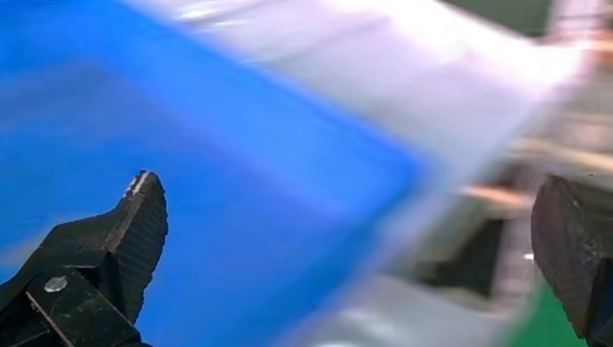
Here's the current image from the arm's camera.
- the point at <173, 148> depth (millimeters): 401
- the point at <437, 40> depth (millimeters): 615
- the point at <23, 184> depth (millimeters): 362
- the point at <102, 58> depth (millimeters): 494
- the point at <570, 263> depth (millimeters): 134
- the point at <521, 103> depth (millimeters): 503
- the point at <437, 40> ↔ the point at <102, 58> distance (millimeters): 342
